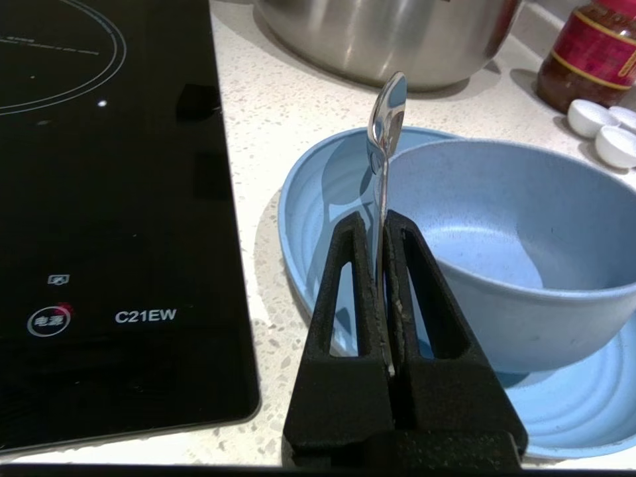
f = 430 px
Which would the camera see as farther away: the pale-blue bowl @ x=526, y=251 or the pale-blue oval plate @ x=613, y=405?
the pale-blue bowl
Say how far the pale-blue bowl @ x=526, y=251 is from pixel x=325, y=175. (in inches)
about 4.5 inches
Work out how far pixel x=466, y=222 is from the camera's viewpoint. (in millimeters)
about 235 millimeters
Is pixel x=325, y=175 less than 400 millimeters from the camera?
yes
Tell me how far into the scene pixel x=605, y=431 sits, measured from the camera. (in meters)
about 0.163 meters
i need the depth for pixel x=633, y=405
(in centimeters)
about 17.5 centimeters
